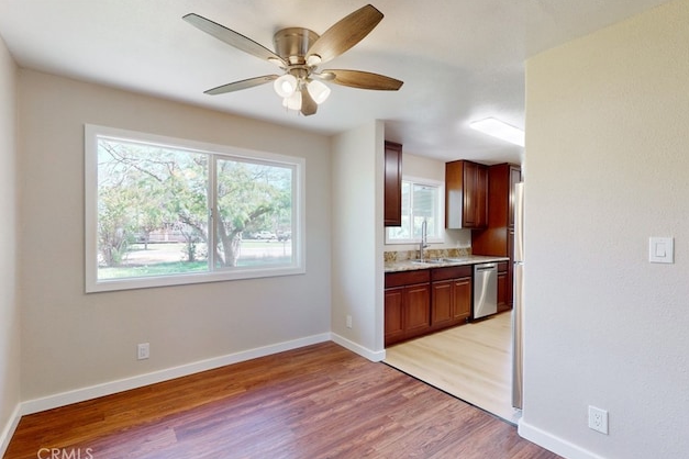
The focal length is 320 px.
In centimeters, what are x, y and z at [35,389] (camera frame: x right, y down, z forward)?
(-219, 113, 223)

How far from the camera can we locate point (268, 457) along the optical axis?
1849mm

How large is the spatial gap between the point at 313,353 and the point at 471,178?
12.2ft

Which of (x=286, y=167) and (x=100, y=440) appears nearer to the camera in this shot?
(x=100, y=440)

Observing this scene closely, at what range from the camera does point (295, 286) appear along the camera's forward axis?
11.5 feet

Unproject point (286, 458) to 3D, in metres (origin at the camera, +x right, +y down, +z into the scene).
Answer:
(-0.34, 1.34, 1.84)

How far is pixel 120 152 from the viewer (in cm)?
260

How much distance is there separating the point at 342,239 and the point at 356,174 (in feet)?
2.51

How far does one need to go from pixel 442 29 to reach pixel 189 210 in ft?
8.14

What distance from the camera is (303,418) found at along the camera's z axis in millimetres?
2221

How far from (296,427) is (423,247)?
3.27 meters

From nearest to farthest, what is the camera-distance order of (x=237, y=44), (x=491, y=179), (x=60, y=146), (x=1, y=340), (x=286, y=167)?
(x=237, y=44) → (x=1, y=340) → (x=60, y=146) → (x=286, y=167) → (x=491, y=179)

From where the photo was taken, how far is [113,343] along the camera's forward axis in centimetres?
251

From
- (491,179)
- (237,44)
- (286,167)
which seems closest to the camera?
(237,44)

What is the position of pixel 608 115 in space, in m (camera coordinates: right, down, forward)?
(1.42, -0.61, 1.71)

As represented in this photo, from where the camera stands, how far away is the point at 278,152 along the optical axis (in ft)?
11.1

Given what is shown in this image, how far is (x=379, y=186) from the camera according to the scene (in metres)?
3.21

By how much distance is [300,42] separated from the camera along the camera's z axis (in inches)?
69.4

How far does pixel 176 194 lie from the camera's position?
2855mm

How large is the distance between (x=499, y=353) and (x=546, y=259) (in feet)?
6.20

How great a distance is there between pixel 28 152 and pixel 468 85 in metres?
3.21

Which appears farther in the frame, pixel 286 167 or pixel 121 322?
pixel 286 167

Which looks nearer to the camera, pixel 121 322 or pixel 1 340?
pixel 1 340
